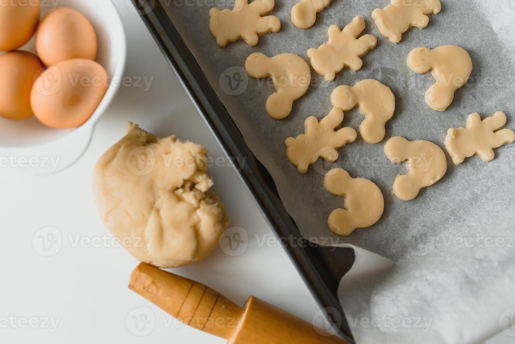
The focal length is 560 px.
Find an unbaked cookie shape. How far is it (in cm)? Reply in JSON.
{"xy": [319, 140], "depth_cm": 42.2}
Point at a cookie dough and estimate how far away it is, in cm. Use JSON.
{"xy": [158, 199], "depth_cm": 38.7}
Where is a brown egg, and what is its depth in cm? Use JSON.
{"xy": [68, 92], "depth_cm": 36.8}
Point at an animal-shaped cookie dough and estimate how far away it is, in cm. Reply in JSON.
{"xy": [342, 49], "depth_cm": 43.0}
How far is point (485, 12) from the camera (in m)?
0.440
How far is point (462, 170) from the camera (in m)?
0.431
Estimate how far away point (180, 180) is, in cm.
38.6
